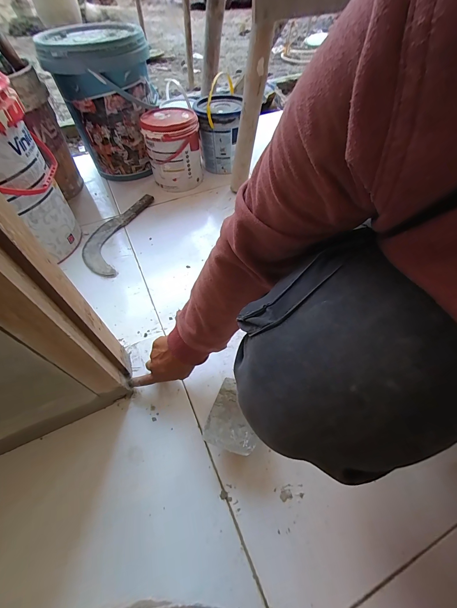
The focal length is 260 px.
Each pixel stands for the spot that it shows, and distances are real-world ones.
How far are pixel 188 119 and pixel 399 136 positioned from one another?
33.62 inches

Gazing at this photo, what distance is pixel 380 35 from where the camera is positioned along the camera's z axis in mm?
113

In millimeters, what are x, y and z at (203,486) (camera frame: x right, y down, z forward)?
(-39, 288, 414)

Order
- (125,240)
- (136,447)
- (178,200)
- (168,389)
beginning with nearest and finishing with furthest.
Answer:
(136,447)
(168,389)
(125,240)
(178,200)

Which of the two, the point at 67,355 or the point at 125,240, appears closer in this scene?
the point at 67,355

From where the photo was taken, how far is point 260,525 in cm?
38.2

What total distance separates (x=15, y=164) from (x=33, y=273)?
0.457 m

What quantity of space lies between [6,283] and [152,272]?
0.461m

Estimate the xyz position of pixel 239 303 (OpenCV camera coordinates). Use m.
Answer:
(0.015, 0.000, 0.370)

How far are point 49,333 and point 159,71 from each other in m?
2.618

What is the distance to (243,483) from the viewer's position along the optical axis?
415mm

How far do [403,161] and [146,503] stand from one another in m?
0.508

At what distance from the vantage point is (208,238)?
2.536 feet

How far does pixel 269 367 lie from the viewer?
177mm

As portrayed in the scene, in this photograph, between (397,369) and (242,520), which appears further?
(242,520)

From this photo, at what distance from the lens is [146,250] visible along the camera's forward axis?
29.59 inches

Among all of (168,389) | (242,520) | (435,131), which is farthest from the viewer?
(168,389)

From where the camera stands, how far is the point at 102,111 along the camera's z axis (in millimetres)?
778

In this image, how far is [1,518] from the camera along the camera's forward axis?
408 mm

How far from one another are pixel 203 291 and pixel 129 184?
0.793m

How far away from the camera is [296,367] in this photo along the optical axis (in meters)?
0.166

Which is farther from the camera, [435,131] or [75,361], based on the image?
[75,361]

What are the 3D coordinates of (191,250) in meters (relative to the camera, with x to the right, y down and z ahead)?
(-0.104, -0.151, 0.744)
